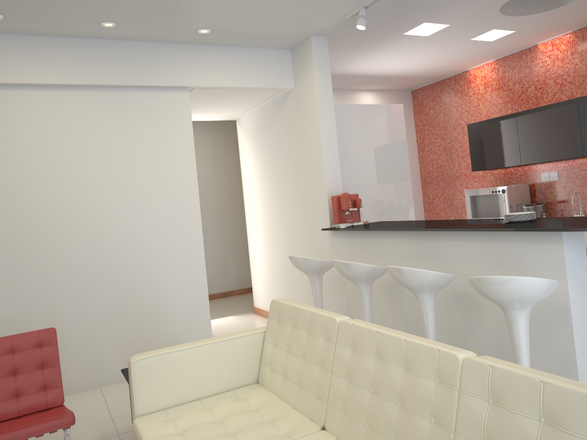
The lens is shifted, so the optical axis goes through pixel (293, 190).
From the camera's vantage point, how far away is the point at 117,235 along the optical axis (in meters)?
4.75

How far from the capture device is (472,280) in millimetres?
2750

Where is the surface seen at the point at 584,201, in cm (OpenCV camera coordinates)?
(344, 14, 598)

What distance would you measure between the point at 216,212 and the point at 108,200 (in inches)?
160

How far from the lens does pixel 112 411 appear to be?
3991mm

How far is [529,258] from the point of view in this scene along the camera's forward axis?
3082 millimetres

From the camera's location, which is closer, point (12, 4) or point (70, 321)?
point (12, 4)

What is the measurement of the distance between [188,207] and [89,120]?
48.5 inches

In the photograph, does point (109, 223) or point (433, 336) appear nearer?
point (433, 336)

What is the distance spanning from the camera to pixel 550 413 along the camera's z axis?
4.56 ft

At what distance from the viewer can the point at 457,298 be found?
143 inches

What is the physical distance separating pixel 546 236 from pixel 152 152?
11.6ft

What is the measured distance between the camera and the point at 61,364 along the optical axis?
4.47m

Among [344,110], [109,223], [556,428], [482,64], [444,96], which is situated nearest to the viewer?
[556,428]

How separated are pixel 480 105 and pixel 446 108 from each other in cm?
66

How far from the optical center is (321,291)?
475 centimetres

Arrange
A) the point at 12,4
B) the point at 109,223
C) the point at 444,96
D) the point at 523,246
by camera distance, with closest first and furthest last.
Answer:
the point at 523,246
the point at 12,4
the point at 109,223
the point at 444,96

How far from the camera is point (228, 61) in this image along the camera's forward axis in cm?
528

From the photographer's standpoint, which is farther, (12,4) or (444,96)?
(444,96)

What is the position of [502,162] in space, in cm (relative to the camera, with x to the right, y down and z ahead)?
(270, -35, 656)

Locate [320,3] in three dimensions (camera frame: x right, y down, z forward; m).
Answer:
(0.23, -1.62, 4.41)

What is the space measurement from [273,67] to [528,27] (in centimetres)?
289

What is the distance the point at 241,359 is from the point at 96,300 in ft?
7.30
